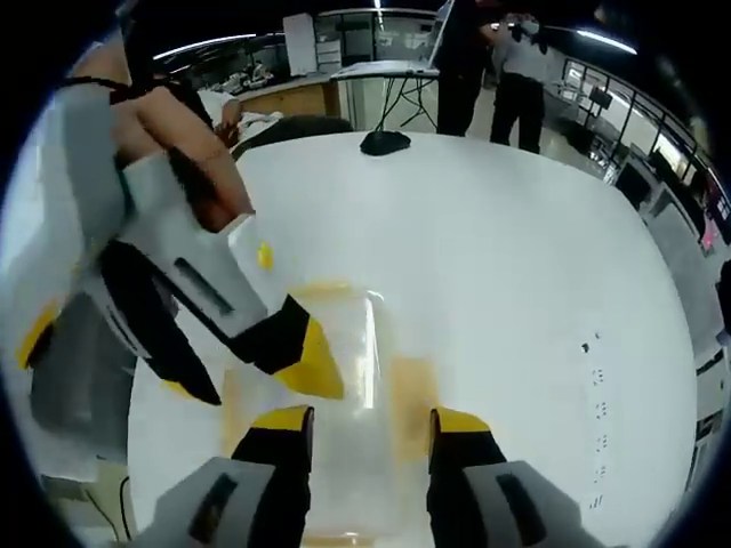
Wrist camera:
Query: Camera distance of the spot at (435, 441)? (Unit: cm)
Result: 7.8
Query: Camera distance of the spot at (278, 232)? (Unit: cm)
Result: 30.0
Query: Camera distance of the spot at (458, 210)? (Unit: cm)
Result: 30.6
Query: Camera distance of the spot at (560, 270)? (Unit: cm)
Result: 24.8
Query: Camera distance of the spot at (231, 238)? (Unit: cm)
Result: 6.0
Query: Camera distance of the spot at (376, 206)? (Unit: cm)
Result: 31.4
